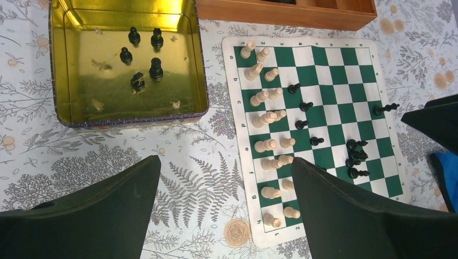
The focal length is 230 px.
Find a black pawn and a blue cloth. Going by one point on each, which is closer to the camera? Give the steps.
Black pawn: at (134, 36), depth ≈ 32.0 cm
Blue cloth: at (447, 157), depth ≈ 46.0 cm
Depths: 32.0 < 46.0
Closer: black pawn
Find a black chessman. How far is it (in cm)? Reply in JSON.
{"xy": [379, 110], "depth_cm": 43.9}
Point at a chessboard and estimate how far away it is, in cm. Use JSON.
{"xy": [322, 72], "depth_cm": 42.2}
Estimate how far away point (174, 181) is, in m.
0.319
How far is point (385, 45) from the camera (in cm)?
48.9
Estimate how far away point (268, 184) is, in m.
0.359
